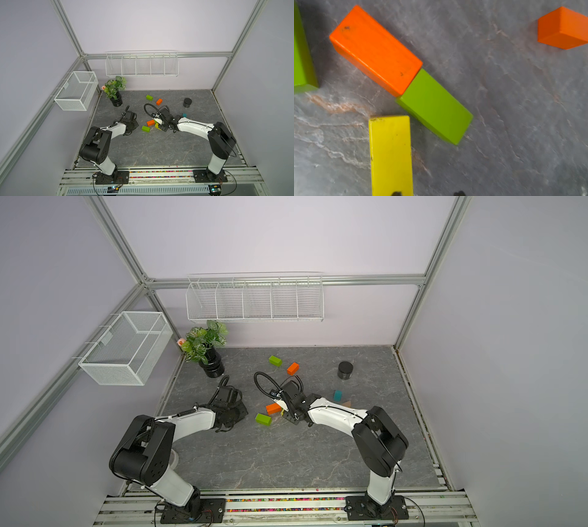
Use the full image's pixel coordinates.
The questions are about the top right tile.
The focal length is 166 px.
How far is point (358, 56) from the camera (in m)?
0.114
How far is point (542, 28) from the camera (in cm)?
21.3
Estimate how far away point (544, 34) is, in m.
0.210
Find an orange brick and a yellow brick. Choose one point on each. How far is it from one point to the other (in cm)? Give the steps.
Orange brick: pixel (375, 49), depth ≈ 11.8 cm
Yellow brick: pixel (391, 159), depth ≈ 12.0 cm
Offset across the image ≈ 7.5 cm
Depth offset = 12.0 − 11.8 = 0.2 cm
Straight-line distance = √(offset across the image² + depth offset²) = √(7.5² + 0.2²) = 7.5 cm
